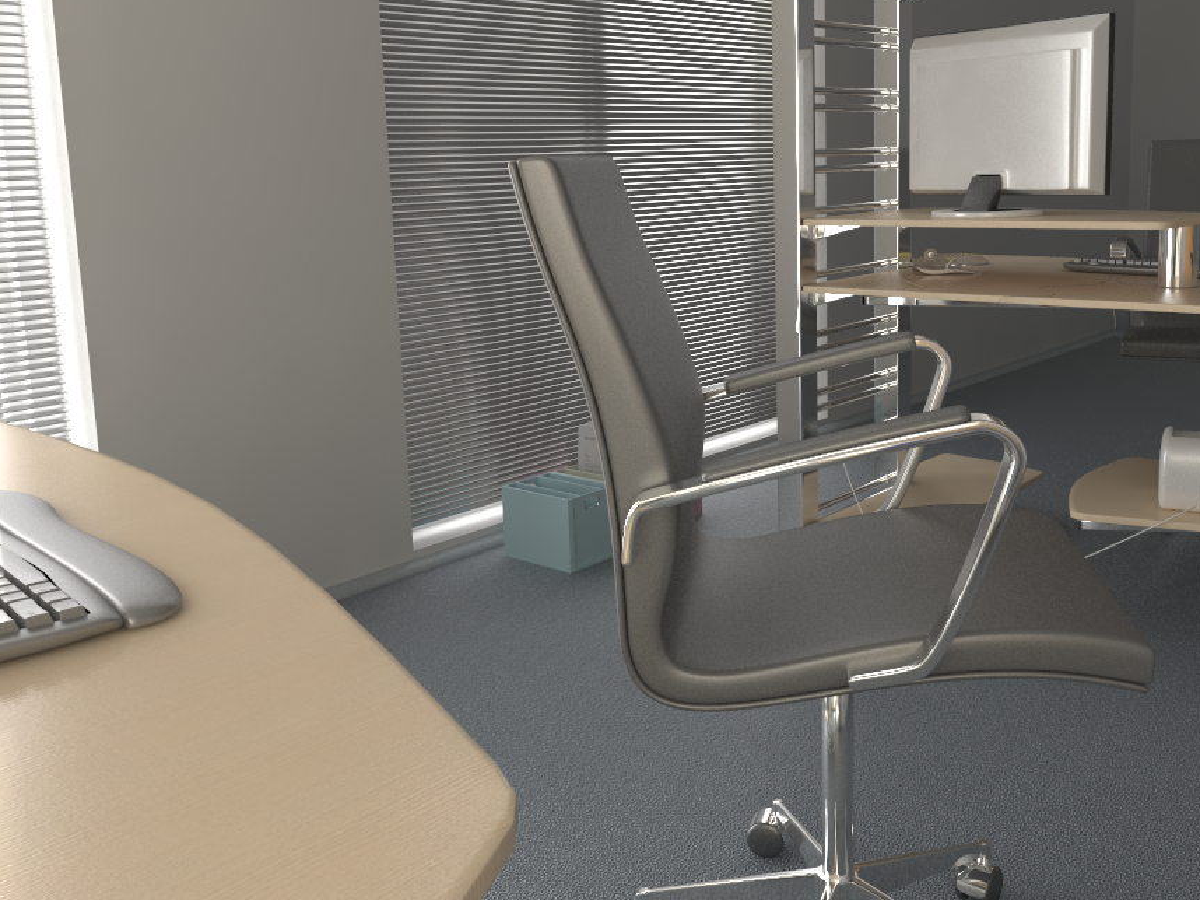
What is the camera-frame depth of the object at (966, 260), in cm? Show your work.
Edge pixels: (947, 258), (986, 259)
Actual span across the view: about 10.8 cm
Apparent span = sqrt((986 - 947)^2 + (259 - 258)^2) = 39 px
Focal length: about 1240 px
Distance from the camera = focal length * actual span / apparent span = 1240 * 10.8 / 39 = 343.4 cm
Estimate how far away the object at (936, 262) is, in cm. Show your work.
Edge pixels: (911, 263), (968, 263)
Actual span across the view: about 14.8 cm
Apparent span = 968 - 911 = 57 px
Distance from the camera = focal length * actual span / apparent span = 1240 * 14.8 / 57 = 322.0 cm
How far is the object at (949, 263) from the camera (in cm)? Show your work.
Edge pixels: (912, 260), (982, 268)
Actual span across the view: about 17.8 cm
Apparent span = sqrt((982 - 912)^2 + (268 - 260)^2) = 70 px
Distance from the camera = focal length * actual span / apparent span = 1240 * 17.8 / 70 = 315.3 cm
